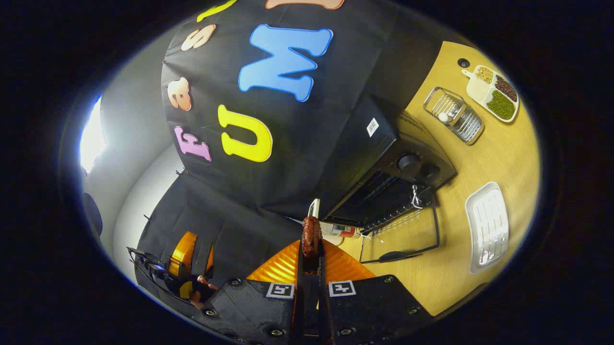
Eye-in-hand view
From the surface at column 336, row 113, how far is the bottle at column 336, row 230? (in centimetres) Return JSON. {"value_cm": 45.3}
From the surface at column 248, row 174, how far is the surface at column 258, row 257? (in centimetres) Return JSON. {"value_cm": 85.2}
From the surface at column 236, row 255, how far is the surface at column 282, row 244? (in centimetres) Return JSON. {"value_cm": 54.3}
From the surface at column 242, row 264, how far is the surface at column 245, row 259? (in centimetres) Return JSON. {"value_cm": 6.2}
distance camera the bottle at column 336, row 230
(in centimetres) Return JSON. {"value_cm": 50.8}
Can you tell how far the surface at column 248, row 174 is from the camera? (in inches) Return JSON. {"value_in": 31.5}
